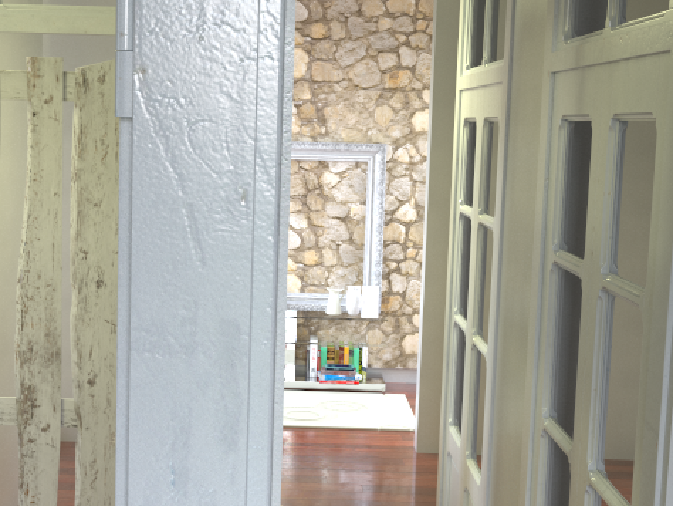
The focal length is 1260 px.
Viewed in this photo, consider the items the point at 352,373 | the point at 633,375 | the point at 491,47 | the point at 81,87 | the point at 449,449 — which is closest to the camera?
the point at 81,87

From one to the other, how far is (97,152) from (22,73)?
331 mm

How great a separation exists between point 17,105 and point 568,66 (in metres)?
3.54

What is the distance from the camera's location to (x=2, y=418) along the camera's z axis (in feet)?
12.7

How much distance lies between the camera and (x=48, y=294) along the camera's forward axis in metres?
3.83

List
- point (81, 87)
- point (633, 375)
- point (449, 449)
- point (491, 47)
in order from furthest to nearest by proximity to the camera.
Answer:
point (633, 375) > point (449, 449) > point (491, 47) > point (81, 87)

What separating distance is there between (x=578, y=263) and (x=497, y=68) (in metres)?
1.31

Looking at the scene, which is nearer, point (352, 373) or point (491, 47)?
point (491, 47)

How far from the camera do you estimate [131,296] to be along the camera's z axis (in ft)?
3.16

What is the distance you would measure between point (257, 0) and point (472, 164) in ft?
13.9

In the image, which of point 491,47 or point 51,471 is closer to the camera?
point 51,471

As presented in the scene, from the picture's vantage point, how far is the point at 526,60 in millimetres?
3720

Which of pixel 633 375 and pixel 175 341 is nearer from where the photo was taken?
pixel 175 341

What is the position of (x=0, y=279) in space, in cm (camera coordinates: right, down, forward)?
(-154, 12, 568)

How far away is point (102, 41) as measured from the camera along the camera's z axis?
284 inches

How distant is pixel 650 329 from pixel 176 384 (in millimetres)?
1570

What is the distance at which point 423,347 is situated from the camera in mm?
7477

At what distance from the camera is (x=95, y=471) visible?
390cm

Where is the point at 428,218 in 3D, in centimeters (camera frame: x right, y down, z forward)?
(53, -20, 740)

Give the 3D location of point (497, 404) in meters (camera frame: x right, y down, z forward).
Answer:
(0.51, 0.48, 3.99)

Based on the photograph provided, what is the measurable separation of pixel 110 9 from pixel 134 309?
9.52 ft

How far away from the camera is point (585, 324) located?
288 centimetres

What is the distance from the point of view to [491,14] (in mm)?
4523
